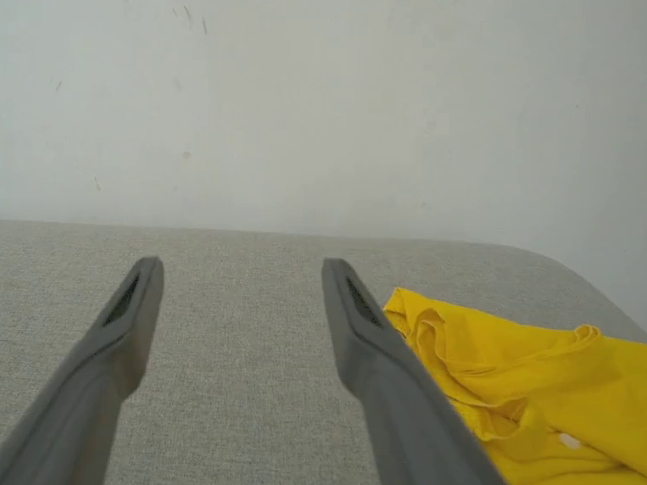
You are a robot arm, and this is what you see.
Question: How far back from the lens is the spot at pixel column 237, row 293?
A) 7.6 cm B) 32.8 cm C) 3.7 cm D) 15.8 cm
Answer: B)

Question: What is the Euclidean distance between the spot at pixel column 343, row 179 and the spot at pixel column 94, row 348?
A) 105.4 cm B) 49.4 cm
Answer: B)

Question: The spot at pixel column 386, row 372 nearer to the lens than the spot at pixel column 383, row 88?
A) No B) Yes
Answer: B)

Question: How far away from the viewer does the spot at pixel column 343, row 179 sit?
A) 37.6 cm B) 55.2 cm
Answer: B)

